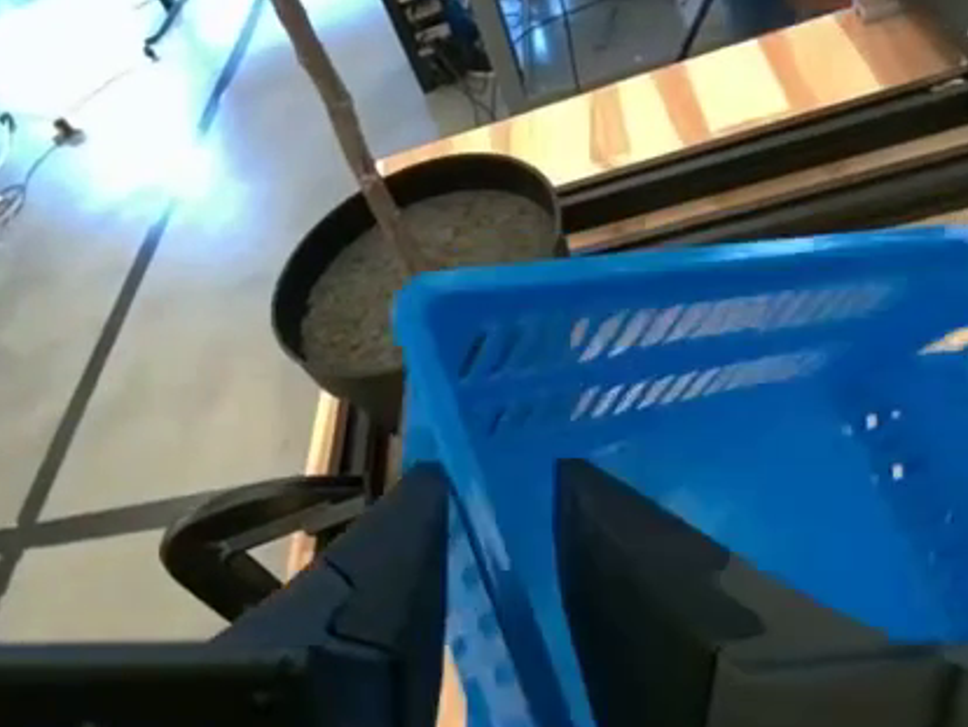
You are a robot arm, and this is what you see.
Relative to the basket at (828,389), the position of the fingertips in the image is lower.
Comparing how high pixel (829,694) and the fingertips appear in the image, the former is lower.
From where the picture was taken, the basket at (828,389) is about 22.0 cm away.
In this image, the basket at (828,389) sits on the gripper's right.
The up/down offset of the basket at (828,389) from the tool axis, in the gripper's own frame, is 2.7 cm down.
